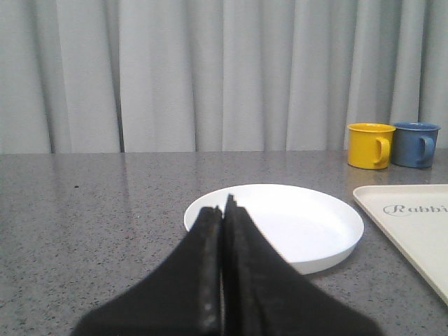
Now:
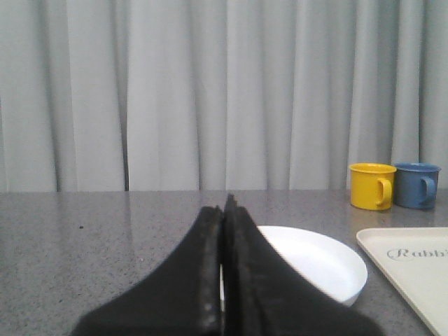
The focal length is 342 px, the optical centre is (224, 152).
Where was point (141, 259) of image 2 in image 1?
[137, 216]
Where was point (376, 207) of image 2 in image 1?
[373, 166]
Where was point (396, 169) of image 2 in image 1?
[395, 128]
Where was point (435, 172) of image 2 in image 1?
[434, 131]
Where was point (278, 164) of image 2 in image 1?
[276, 125]
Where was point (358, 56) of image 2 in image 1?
[360, 10]
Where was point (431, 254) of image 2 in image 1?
[427, 210]
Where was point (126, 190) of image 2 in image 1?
[121, 151]
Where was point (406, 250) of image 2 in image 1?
[402, 206]
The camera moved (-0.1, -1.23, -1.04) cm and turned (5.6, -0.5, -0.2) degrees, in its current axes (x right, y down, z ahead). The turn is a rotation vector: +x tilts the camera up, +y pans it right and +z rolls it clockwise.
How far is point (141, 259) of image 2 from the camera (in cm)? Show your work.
Match in image 1: (137, 216)
Lens distortion: small
With the camera's turn undone = (137, 216) rotated by (-5.6, 0.5, 0.2) degrees = (138, 251)
Shift in y = 251 − 259 = -8 px, too small to triangulate
Depth ≈ 42.2 cm
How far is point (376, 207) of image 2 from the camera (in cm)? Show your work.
Match in image 1: (373, 166)
Lens distortion: small
With the camera's turn undone = (373, 166) rotated by (-5.6, 0.5, 0.2) degrees = (378, 200)
Shift in y = 200 − 207 = -7 px, too small to triangulate
Depth ≈ 58.1 cm
